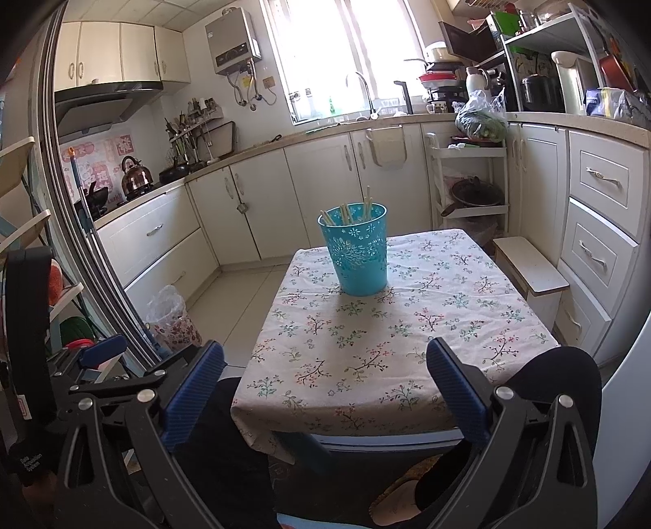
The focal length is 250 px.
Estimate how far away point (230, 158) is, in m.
1.31
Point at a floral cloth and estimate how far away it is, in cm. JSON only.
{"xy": [427, 318], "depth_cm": 40.1}
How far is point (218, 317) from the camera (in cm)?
131.1
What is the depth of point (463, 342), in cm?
32.9
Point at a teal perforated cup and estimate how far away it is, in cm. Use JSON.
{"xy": [357, 249], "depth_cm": 44.3}
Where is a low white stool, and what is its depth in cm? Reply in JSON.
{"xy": [529, 269], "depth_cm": 64.8}
